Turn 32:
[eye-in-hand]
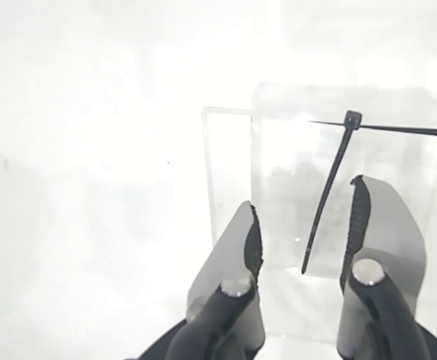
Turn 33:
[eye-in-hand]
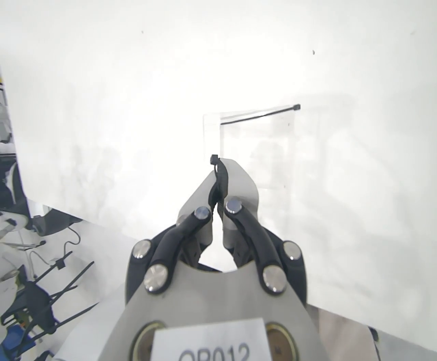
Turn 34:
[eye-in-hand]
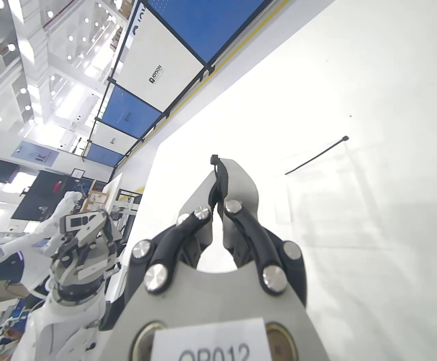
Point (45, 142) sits 179.1in from the camera.
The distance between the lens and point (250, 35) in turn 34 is 70.5in.
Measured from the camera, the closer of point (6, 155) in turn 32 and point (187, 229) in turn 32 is point (187, 229) in turn 32.
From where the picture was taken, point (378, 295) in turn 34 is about 5.7in away.
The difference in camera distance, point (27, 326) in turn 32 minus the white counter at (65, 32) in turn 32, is 3.4in.
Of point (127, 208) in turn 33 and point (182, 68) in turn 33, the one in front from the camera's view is point (182, 68) in turn 33.
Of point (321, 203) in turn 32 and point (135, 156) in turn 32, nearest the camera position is point (321, 203) in turn 32.
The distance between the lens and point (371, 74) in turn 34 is 8.7in.
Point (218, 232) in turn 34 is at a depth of 12.4in.
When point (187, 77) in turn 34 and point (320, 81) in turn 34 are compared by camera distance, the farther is point (187, 77) in turn 34.
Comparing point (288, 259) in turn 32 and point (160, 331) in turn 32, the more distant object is point (160, 331) in turn 32.
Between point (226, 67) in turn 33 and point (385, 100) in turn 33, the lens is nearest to point (385, 100) in turn 33.
